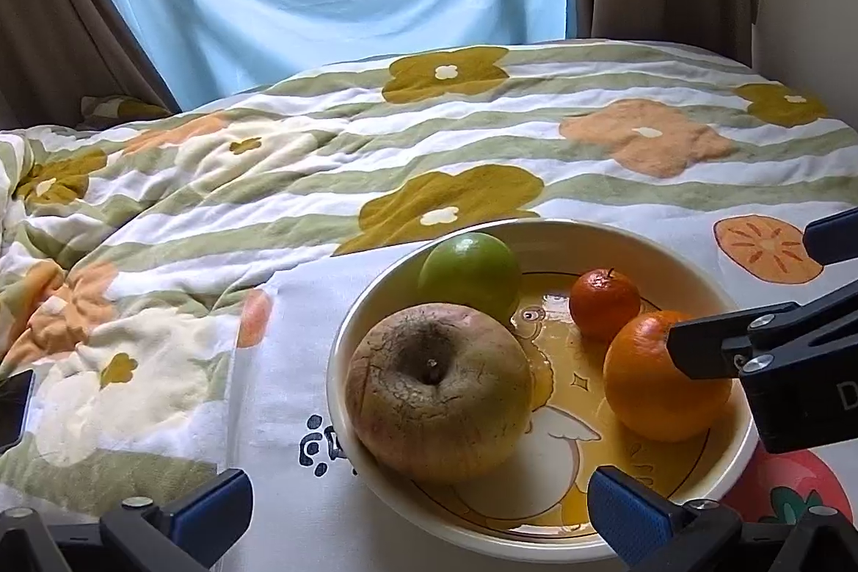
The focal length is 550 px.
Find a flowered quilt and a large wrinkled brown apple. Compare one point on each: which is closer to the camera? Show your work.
Flowered quilt: at (108, 263), depth ≈ 76.3 cm
Large wrinkled brown apple: at (438, 382), depth ≈ 19.7 cm
Depths: 19.7 < 76.3
Answer: large wrinkled brown apple
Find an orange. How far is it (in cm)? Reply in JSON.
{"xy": [650, 396], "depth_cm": 20.3}
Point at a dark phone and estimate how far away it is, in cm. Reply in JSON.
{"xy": [2, 429], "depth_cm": 52.8}
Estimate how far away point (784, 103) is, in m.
0.819
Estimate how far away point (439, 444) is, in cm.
18.7
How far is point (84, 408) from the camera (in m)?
0.542
